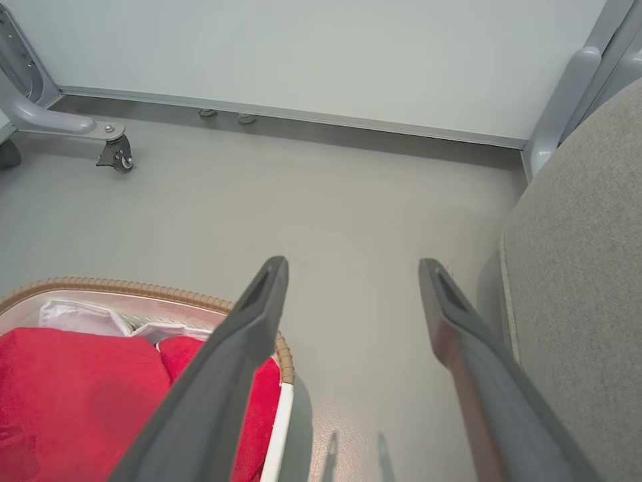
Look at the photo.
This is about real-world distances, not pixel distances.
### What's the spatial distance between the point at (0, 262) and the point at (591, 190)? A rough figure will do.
The Euclidean distance from the point at (0, 262) to the point at (591, 190) measures 76 cm.

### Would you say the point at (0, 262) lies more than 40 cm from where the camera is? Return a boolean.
true

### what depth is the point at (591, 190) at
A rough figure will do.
The point at (591, 190) sits 23 cm from the camera.

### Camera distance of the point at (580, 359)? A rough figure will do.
The distance from the camera to the point at (580, 359) is 20 cm.

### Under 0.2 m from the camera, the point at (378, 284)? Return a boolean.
false

